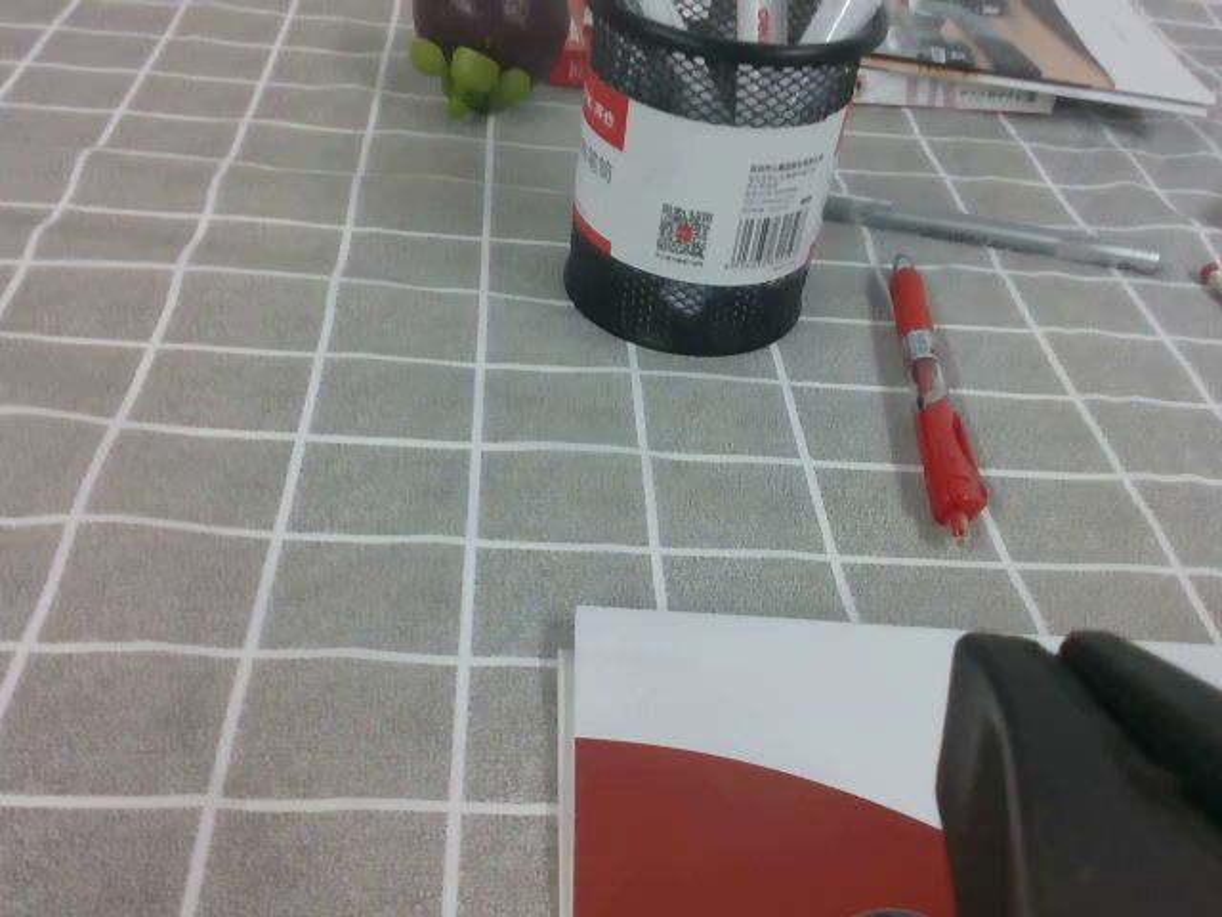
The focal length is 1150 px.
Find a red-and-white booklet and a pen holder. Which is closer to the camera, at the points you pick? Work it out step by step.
Red-and-white booklet: pixel (764, 767), depth ≈ 25.2 cm
Pen holder: pixel (711, 172), depth ≈ 33.5 cm
Depths: 25.2 < 33.5
Answer: red-and-white booklet
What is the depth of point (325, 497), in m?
0.307
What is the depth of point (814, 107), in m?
0.327
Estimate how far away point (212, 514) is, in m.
0.298
